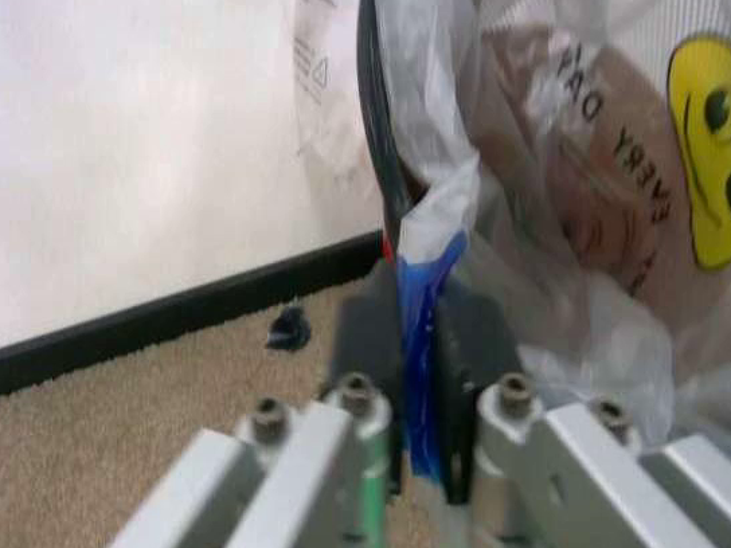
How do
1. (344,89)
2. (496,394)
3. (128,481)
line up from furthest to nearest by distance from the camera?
1. (128,481)
2. (344,89)
3. (496,394)

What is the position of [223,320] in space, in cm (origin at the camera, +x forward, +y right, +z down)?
(54.5, -17.6, 4.4)

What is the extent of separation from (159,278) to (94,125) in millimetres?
146

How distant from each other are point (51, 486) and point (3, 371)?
12.1 centimetres

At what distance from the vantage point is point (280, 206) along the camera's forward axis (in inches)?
19.50

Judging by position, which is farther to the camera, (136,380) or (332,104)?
(136,380)

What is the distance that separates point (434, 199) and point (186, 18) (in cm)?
32.2

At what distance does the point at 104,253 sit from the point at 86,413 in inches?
5.57

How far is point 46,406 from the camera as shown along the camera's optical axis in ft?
1.60

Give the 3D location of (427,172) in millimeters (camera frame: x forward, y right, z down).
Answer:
(144, 21, -25)

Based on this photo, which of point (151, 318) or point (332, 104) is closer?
point (332, 104)

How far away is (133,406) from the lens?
1.601 feet

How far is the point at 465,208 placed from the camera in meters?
0.13

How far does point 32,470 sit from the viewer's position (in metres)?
0.45

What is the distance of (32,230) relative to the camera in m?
0.42

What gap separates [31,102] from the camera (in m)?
0.36

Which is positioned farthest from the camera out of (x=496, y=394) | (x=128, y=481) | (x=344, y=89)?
(x=128, y=481)

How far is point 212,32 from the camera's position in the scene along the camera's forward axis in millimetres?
380

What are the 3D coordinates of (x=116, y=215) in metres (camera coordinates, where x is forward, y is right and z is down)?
(0.436, -0.248, -0.043)

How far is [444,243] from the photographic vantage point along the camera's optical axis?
0.427ft

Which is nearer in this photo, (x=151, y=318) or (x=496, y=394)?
(x=496, y=394)

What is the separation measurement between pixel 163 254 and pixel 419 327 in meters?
0.43

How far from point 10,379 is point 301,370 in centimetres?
32.3
